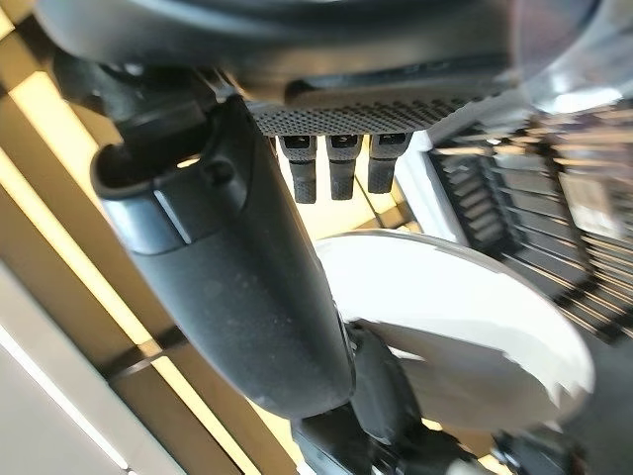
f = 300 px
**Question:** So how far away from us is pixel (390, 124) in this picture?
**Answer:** about 9.1cm

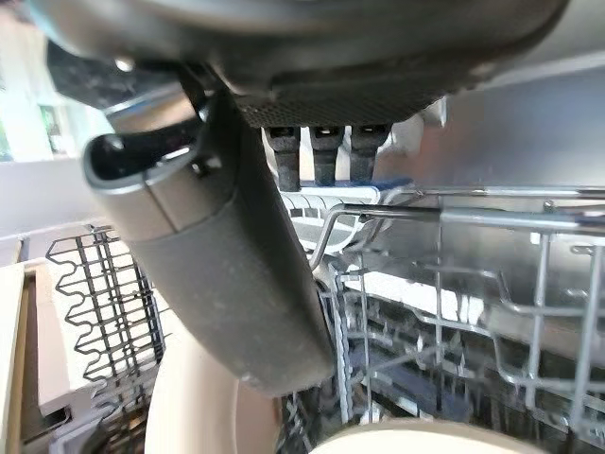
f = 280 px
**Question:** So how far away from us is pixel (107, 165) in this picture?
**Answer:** about 5.1cm

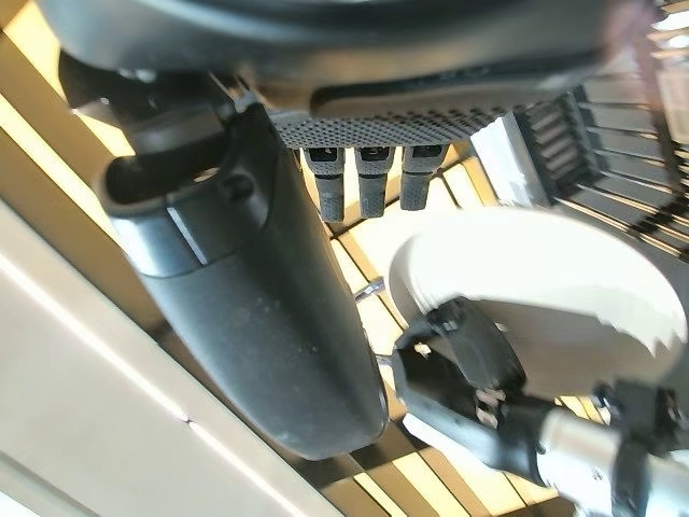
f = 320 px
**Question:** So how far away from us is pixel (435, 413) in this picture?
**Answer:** about 26.1cm

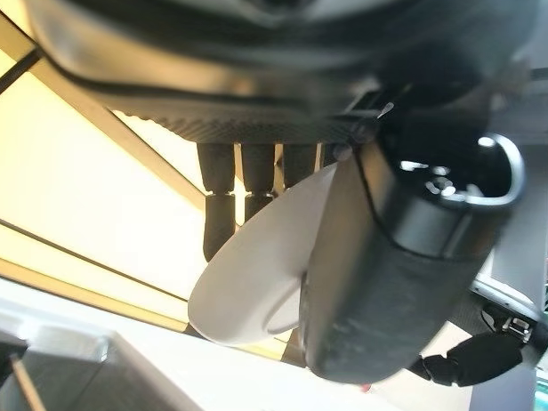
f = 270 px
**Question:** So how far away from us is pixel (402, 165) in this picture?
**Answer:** about 5.3cm

